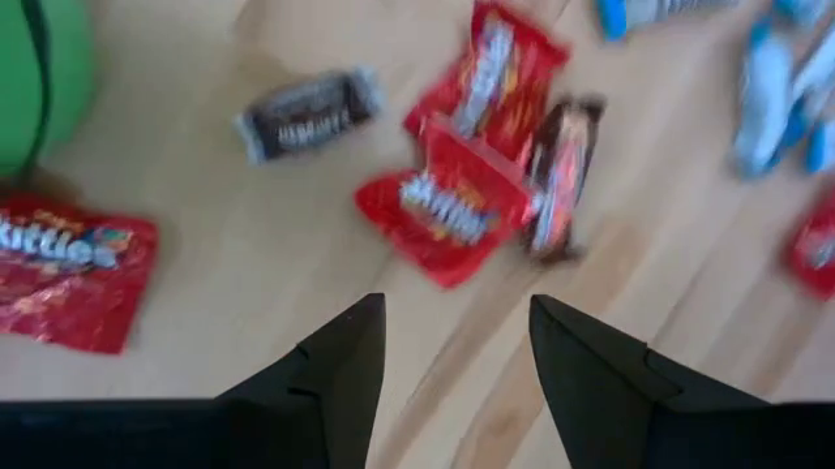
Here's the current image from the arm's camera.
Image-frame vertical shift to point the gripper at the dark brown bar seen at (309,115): Up.
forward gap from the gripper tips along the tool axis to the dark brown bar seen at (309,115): 10.4 centimeters.
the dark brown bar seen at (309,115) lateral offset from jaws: 6.1 centimeters left.
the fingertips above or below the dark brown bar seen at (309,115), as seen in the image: Below.
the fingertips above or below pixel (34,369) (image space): Above.
